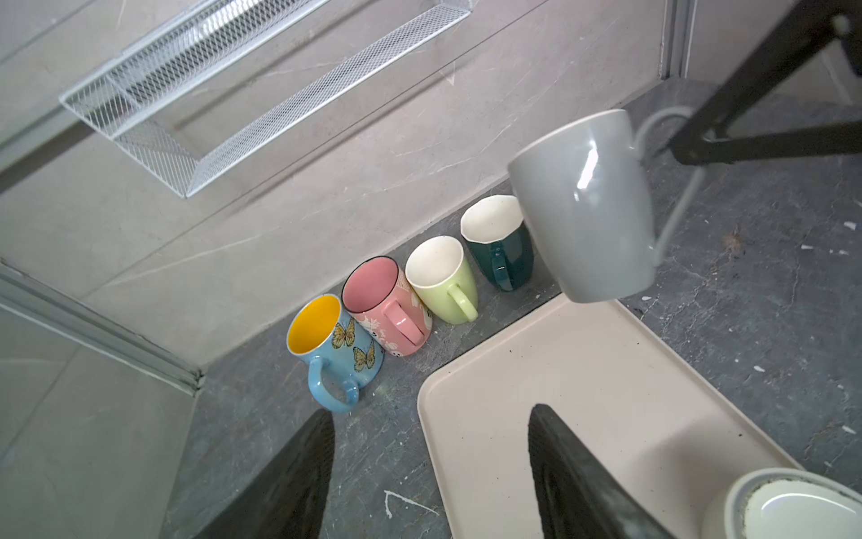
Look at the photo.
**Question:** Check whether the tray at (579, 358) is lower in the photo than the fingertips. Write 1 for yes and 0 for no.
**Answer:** 0

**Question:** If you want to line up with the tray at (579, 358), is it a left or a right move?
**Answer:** right

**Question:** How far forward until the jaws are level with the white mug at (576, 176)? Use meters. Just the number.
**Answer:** 0.114

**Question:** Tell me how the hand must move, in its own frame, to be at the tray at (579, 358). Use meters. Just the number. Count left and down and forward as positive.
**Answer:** [-0.169, 0.162, 0.195]

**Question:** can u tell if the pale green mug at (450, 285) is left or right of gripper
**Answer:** right

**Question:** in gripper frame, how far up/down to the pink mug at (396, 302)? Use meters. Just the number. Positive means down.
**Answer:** 0.123

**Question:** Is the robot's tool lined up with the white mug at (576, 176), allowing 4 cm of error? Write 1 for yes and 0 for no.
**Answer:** 0

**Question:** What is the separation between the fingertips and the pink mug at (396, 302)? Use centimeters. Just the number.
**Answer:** 27.5

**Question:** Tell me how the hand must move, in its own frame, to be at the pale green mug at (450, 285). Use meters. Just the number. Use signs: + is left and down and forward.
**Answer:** [-0.024, 0.106, 0.251]

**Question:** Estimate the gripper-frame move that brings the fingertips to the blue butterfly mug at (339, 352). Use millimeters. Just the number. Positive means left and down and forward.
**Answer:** [115, 185, 228]

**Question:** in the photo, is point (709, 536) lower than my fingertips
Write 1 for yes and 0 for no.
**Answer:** 1

